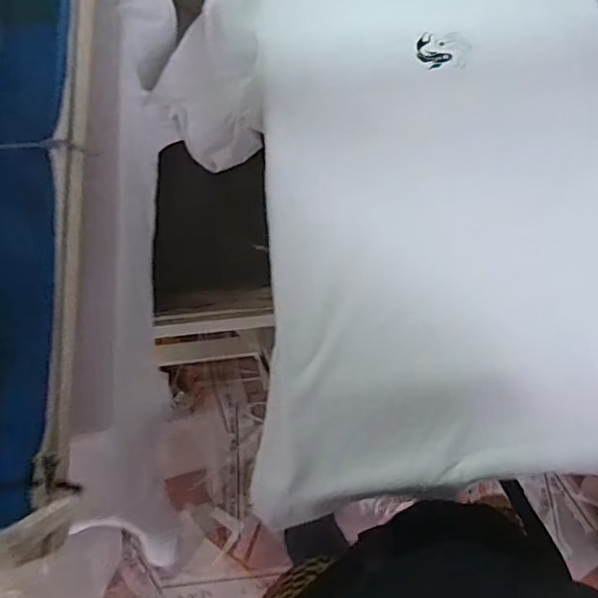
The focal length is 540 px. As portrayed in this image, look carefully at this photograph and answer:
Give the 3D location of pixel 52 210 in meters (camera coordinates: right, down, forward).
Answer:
(-0.182, -0.072, 0.472)

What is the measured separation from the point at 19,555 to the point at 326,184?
38.9 cm

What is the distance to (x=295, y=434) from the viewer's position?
526mm

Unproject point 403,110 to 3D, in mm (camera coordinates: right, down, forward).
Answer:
(120, -210, 577)

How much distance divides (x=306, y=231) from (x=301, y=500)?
258mm

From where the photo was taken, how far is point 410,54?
0.57 meters

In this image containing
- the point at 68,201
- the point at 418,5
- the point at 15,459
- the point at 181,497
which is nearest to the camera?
the point at 15,459

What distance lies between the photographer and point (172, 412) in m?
1.40

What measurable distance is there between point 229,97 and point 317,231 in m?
0.22

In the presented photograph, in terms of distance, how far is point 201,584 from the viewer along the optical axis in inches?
51.99

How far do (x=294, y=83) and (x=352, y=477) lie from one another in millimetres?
409

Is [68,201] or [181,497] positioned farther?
[181,497]

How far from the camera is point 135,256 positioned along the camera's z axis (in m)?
0.61

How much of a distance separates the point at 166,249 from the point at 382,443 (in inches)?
12.70

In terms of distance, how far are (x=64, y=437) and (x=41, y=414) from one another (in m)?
0.02

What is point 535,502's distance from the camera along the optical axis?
1235mm

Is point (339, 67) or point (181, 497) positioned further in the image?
point (181, 497)

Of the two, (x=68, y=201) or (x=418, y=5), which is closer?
(x=68, y=201)

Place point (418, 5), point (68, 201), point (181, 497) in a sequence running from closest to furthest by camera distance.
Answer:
point (68, 201), point (418, 5), point (181, 497)

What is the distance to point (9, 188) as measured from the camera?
1.519 feet

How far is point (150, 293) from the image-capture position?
0.63m

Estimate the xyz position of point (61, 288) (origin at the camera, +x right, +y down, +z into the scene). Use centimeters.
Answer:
(-17.4, -1.1, 47.1)

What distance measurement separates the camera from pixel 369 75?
579 millimetres
